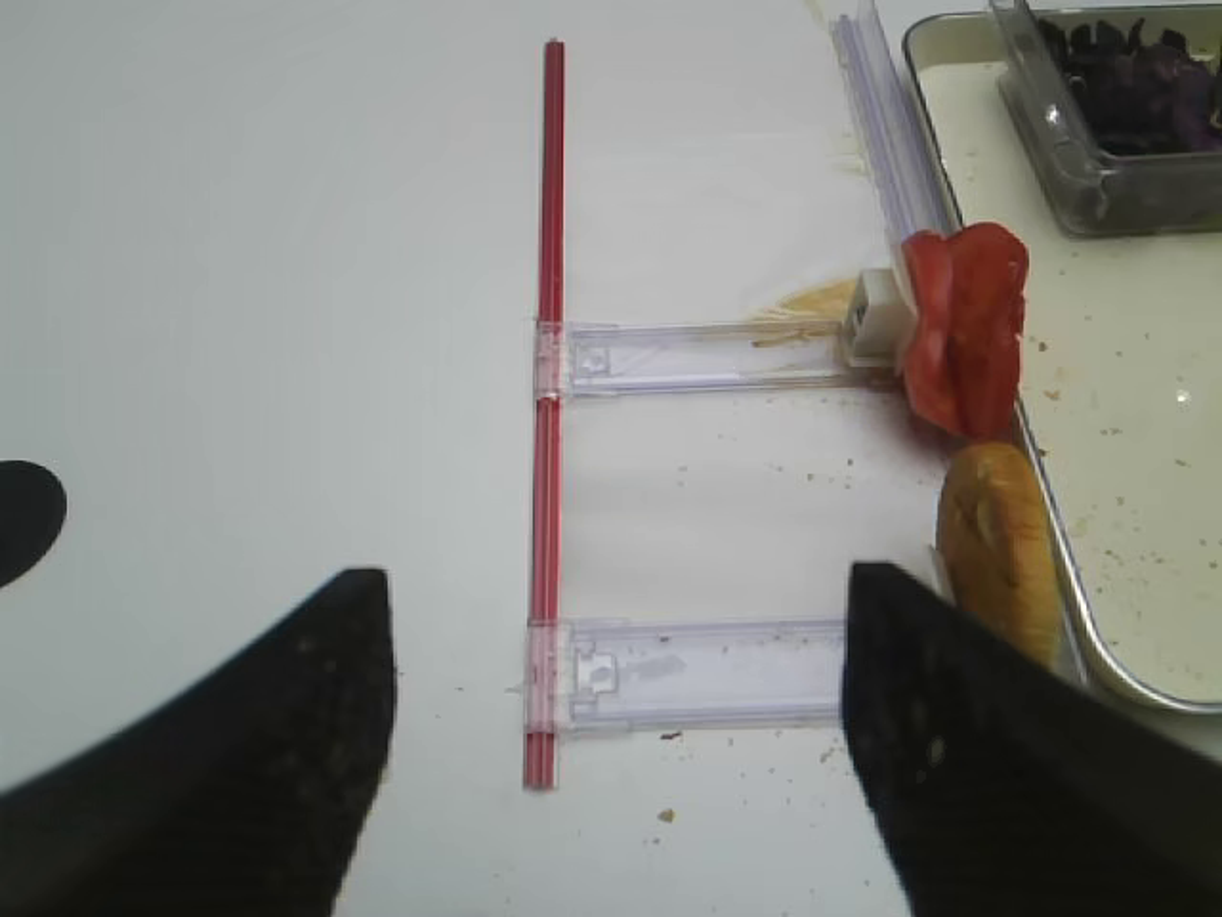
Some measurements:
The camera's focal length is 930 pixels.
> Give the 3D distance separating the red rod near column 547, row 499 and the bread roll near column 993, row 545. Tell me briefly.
Estimated: 0.17 m.
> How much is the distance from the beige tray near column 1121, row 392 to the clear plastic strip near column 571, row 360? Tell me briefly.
roughly 0.23 m
